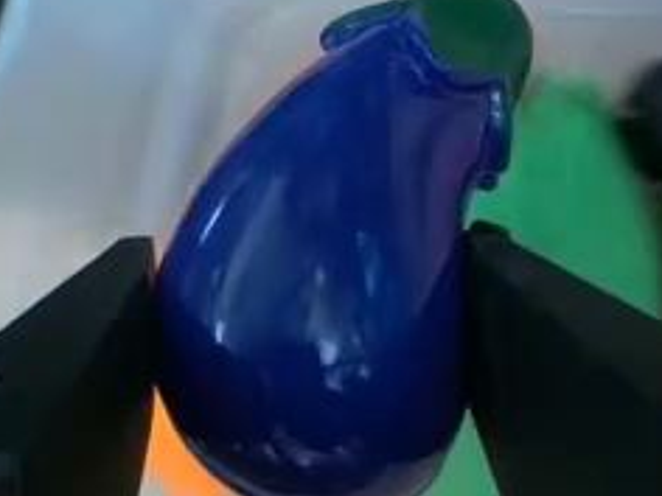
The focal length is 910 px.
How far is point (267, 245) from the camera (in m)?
0.094
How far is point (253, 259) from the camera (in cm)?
9.4
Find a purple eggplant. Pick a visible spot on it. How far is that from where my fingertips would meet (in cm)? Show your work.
Where the fingertips would meet: at (301, 275), depth ~ 11.0 cm
Purple eggplant: at (340, 267), depth ~ 9.2 cm
Ahead = object depth - fingertip depth = 9.2 - 11.0 = -1.8 cm
Right of the fingertips ~ 0.2 cm
Down from the fingertips ~ -0.4 cm
Total distance = sqrt(ahead**2 + right**2 + down**2) = sqrt((-1.8)**2 + 0.2**2 + (-0.4)**2) = 1.9 cm
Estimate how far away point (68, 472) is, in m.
0.068
